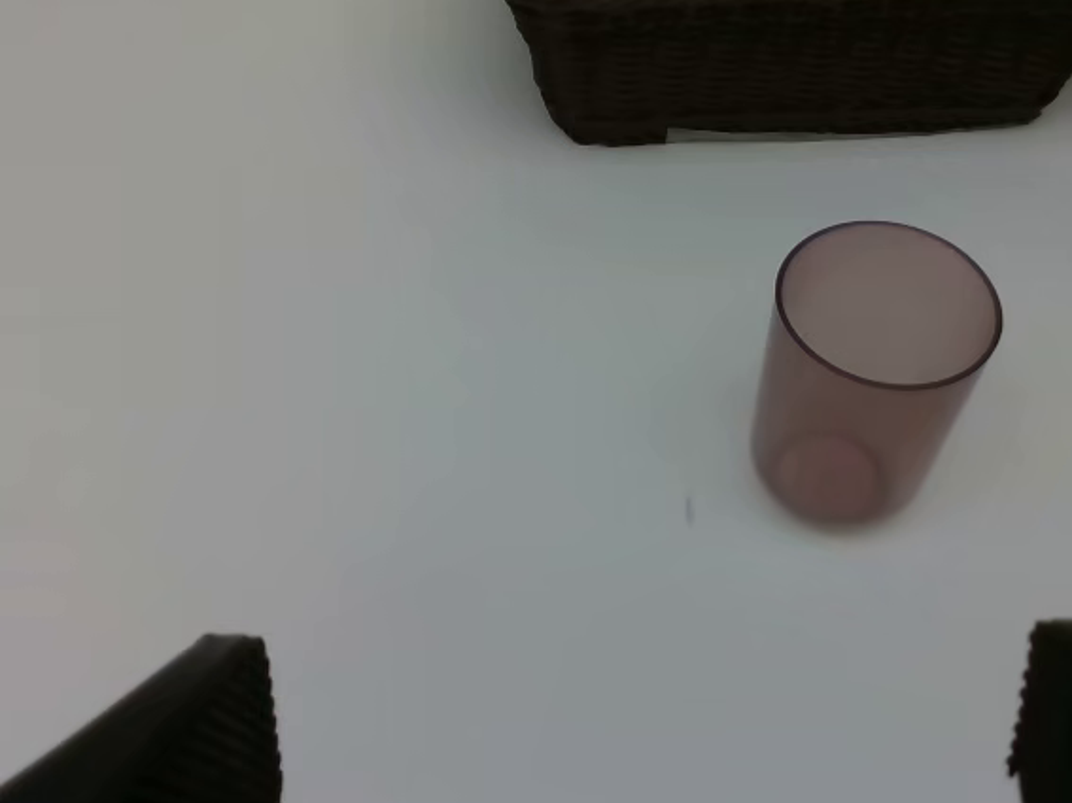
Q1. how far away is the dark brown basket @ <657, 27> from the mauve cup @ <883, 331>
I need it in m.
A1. 0.16 m

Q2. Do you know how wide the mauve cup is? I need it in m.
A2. 0.06 m

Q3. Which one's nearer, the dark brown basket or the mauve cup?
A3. the mauve cup

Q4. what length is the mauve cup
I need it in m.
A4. 0.10 m

